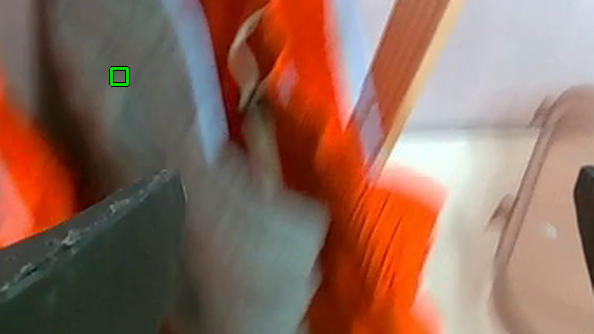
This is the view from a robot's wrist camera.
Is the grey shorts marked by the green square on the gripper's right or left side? left
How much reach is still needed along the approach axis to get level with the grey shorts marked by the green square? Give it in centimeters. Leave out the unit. 14.1
